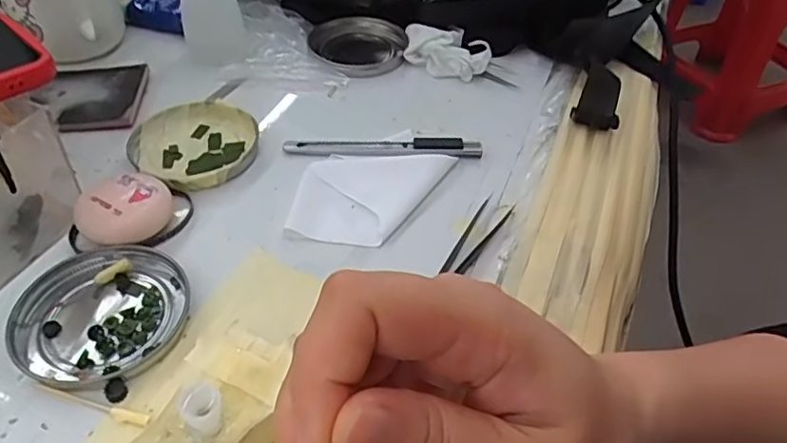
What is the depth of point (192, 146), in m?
0.370
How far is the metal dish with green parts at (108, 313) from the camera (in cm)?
28.4
